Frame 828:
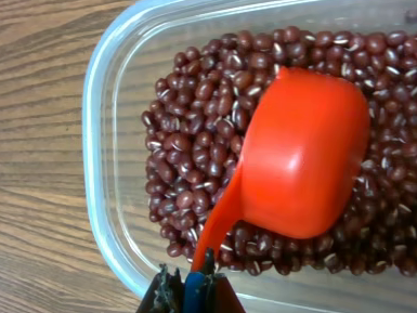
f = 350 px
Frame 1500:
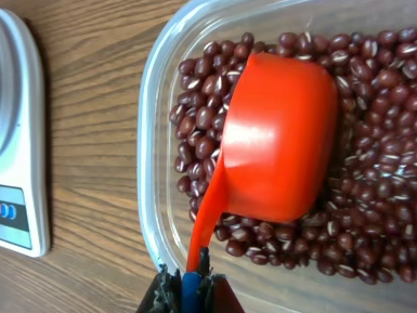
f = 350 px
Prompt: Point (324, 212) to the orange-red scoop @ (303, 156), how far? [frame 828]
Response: roughly 2 centimeters

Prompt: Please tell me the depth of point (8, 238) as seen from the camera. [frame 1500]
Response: roughly 32 centimeters

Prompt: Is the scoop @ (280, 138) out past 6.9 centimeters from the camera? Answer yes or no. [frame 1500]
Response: yes

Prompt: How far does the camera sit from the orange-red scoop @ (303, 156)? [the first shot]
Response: roughly 11 centimeters

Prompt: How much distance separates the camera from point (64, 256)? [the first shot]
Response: roughly 25 centimeters

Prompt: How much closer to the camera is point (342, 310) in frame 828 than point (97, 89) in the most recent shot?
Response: 9 centimeters

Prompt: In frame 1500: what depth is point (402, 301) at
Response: roughly 15 centimeters

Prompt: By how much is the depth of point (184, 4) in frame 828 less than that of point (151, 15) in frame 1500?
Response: 11 centimeters

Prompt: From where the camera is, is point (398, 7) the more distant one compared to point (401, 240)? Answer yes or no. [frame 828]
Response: yes

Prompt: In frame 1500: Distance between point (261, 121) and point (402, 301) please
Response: roughly 11 centimeters

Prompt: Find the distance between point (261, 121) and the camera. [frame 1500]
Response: roughly 12 centimeters

